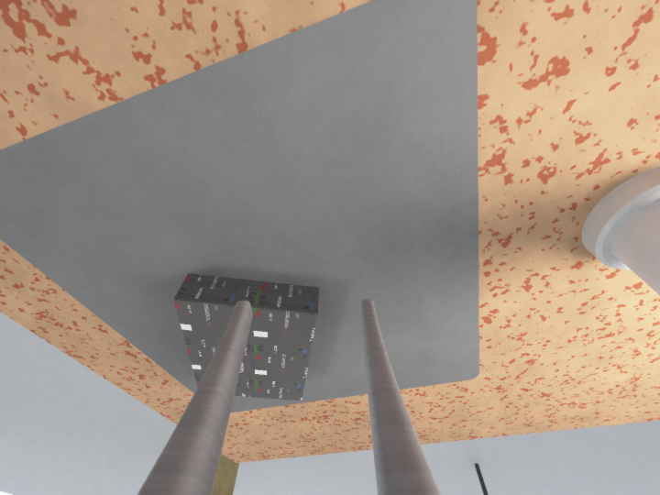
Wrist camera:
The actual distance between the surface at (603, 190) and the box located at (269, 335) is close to 30.9 cm.
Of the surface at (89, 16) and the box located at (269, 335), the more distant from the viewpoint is the box located at (269, 335).
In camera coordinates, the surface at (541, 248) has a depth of 26.6 cm.
